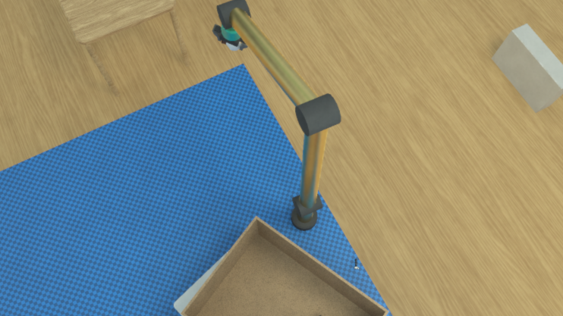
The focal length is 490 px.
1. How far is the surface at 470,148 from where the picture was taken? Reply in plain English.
The estimated depth of the surface at 470,148 from the camera is 7.7 feet.
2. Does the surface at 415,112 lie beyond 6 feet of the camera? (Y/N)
Y
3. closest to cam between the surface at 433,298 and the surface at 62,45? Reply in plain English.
Checking the surface at 433,298 against the surface at 62,45, the one with less depth is the surface at 433,298.
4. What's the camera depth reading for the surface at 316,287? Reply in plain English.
From the look of it, the surface at 316,287 is 4.4 feet from the camera.
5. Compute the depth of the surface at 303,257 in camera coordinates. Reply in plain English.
The z-distance from the camera to the surface at 303,257 is 4.1 feet.
